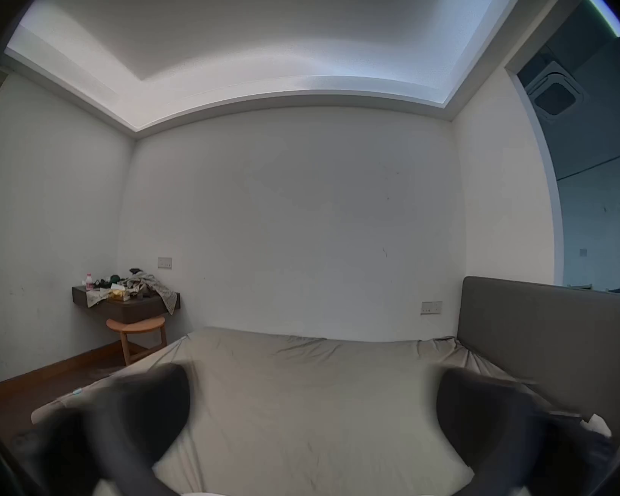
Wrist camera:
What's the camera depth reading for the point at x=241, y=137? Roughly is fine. 1.6 m
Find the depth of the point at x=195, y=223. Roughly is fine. 1.6 m
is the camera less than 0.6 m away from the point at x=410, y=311 no
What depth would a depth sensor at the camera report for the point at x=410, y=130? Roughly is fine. 1.5 m
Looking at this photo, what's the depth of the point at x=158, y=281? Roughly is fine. 1.6 m
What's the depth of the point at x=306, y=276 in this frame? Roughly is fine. 1.5 m
